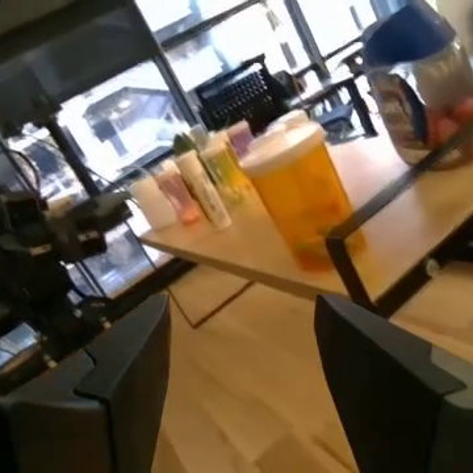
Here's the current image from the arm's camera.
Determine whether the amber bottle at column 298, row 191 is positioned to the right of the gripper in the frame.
Yes

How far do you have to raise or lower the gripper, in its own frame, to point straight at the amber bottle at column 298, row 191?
Up by 0.4 centimetres

